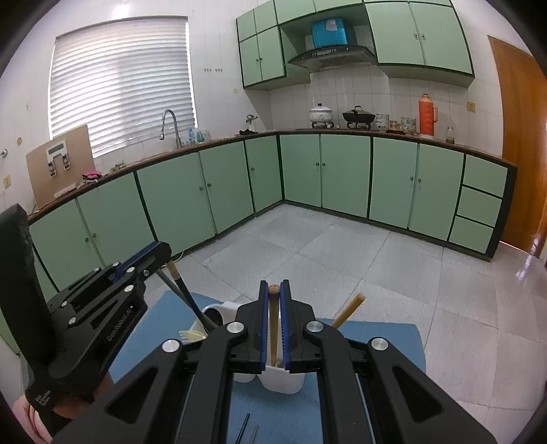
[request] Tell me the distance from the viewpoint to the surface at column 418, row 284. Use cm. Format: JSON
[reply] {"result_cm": 102}
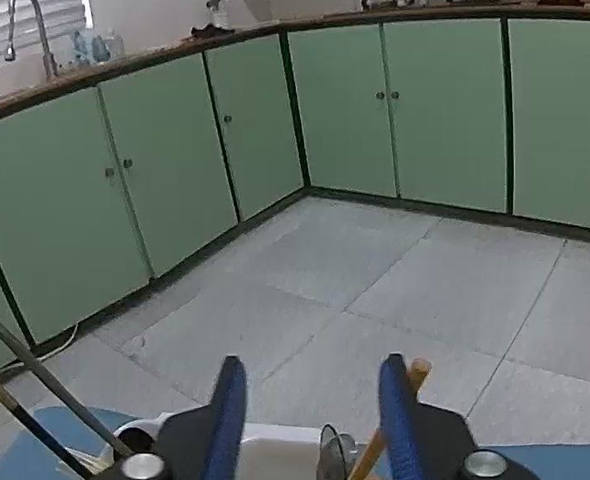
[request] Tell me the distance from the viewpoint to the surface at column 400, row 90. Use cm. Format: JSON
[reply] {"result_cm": 178}
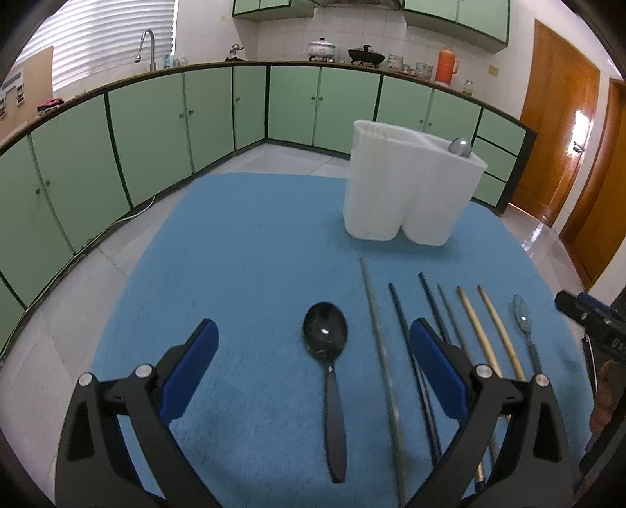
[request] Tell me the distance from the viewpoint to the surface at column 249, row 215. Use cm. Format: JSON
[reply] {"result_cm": 29}
